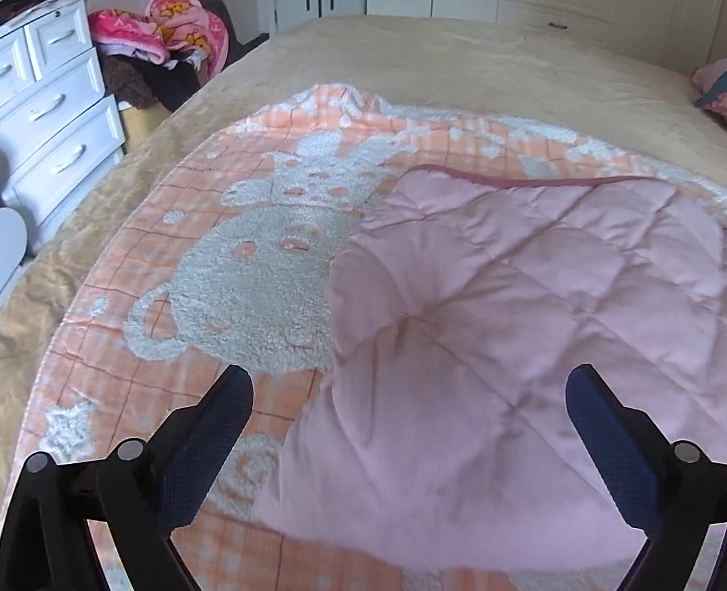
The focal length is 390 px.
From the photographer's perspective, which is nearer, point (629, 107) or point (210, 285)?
point (210, 285)

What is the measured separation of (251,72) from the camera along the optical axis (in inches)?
28.76

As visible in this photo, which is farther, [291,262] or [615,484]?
[291,262]

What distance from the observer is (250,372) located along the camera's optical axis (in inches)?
11.19

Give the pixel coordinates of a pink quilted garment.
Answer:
(533, 342)

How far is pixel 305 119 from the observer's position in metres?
0.50

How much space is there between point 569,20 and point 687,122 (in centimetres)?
167.3

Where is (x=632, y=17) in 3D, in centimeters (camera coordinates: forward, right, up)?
(151.0, 166.8, 176.0)

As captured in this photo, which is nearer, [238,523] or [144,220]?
[238,523]

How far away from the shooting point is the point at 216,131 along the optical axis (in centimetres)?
52.9

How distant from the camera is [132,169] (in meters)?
0.48

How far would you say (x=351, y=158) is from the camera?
47.0 centimetres

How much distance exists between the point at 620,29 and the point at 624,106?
186.5 cm

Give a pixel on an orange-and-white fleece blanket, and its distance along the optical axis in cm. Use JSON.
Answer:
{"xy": [257, 267], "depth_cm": 35.0}

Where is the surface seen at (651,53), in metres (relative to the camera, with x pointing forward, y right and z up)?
(1.640, 1.886, 1.596)

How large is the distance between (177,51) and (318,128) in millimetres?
1365

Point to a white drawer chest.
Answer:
(45, 116)

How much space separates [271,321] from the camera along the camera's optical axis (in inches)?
12.40

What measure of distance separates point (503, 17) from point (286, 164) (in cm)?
224.2

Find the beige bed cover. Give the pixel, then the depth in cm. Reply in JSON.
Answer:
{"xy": [469, 54], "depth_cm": 82.9}

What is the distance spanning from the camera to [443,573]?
16.9cm
